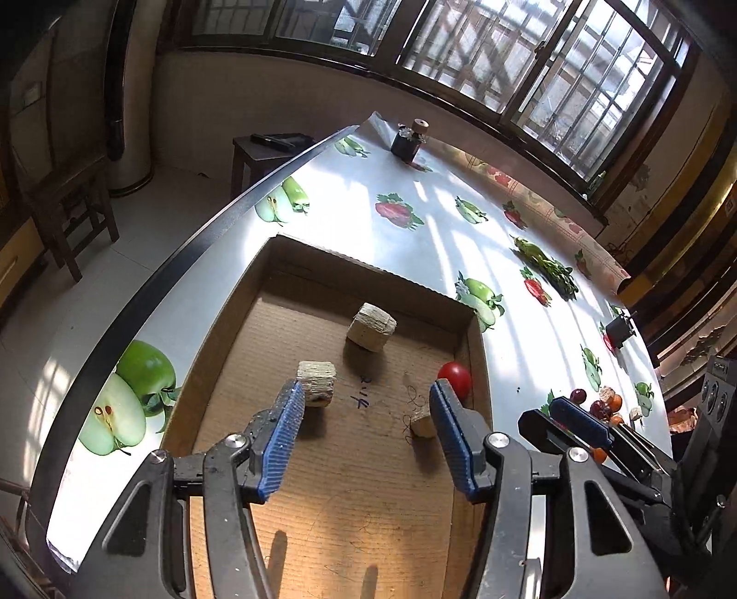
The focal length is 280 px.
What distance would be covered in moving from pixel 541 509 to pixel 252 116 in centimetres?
164.1

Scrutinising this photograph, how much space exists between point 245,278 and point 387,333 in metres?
0.113

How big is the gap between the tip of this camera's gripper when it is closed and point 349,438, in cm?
7.5

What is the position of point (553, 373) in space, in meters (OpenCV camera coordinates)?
(0.244, 0.083, 0.307)

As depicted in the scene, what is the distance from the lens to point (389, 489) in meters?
0.167

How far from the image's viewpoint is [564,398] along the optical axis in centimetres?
16.0

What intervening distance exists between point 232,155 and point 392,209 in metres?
1.362

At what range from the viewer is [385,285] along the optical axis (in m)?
0.248

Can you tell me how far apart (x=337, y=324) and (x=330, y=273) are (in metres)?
0.045

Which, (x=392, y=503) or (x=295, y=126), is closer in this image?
(x=392, y=503)

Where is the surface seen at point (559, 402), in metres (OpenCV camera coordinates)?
(0.136, 0.064, 0.158)

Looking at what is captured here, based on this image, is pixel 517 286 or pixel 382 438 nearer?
pixel 382 438

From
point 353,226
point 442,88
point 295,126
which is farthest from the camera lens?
point 295,126

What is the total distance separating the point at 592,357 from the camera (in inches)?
14.76

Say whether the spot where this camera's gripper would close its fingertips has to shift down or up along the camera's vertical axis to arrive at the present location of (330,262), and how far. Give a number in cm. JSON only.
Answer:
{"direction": "up", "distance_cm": 7.5}

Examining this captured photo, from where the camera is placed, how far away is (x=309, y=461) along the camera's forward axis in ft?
0.533

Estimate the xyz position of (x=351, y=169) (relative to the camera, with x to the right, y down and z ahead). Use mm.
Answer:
(-26, -229, 422)

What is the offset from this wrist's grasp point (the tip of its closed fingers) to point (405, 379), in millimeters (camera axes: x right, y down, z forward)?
(32, 22, 96)

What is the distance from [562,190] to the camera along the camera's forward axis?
1.035 metres

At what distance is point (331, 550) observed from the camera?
12.9 cm

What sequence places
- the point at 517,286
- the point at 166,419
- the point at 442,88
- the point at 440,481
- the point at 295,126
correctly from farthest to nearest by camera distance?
the point at 295,126 → the point at 442,88 → the point at 517,286 → the point at 440,481 → the point at 166,419

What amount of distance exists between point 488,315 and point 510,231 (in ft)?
0.989

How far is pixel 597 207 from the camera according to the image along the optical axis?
102.2 centimetres

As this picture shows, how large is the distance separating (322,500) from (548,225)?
752mm

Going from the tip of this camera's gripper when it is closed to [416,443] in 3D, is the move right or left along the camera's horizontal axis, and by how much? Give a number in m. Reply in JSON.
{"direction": "right", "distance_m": 0.037}

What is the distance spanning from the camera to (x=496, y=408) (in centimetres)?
24.5

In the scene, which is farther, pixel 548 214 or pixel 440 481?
pixel 548 214
